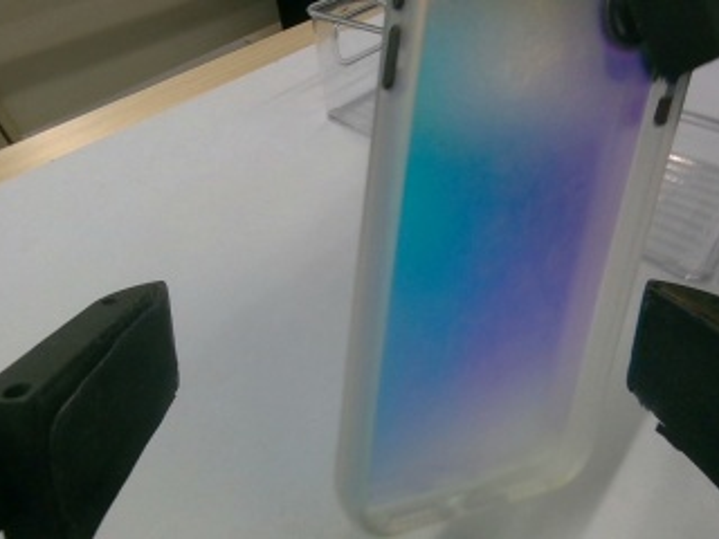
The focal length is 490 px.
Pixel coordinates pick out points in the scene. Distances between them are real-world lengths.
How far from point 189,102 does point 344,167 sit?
0.158 meters

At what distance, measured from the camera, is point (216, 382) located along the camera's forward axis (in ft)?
0.664

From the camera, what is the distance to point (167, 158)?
325 millimetres

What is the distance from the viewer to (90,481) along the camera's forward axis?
65mm

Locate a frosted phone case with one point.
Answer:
(504, 257)

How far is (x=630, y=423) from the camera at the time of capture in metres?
0.178

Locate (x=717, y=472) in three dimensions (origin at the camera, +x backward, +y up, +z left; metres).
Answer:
(-0.075, -0.031, -0.055)

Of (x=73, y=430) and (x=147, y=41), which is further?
(x=147, y=41)

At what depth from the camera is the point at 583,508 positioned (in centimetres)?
16.0

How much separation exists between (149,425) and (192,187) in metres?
0.243

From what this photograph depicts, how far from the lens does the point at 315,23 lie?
0.977 ft

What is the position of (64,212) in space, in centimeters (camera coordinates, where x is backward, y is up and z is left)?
(-29.2, 3.5, 18.0)

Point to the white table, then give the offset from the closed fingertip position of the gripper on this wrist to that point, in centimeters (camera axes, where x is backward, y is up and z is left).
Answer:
(153, 203), offset (-17.9, 4.8, 13.2)

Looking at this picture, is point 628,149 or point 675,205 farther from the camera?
point 675,205

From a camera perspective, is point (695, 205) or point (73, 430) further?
point (695, 205)

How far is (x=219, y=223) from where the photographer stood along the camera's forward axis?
275 millimetres

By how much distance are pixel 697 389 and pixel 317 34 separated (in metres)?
0.290

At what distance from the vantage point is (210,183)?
11.91 inches

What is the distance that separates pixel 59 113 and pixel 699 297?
1.584 meters
